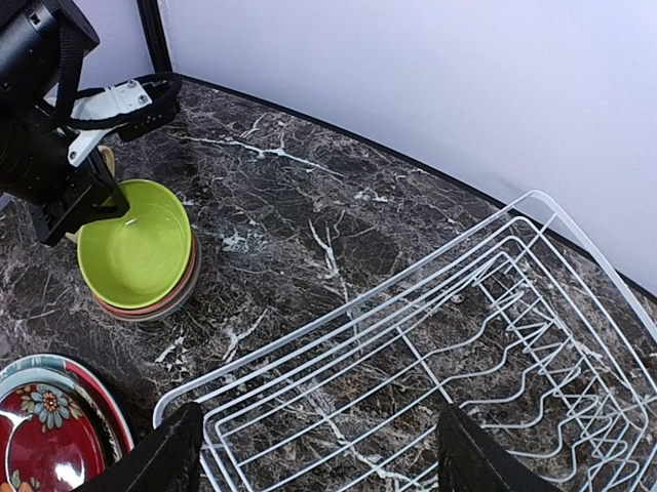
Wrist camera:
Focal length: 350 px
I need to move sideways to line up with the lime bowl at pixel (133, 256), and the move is 18.2 cm to the left.
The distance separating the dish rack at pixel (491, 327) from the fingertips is 32.5 cm.
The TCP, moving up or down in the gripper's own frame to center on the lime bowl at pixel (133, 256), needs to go 5.6 cm down.
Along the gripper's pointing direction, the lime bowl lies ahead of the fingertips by 21.5 cm.
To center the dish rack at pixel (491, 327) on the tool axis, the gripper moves 19.1 cm to the right and 14.6 cm down.
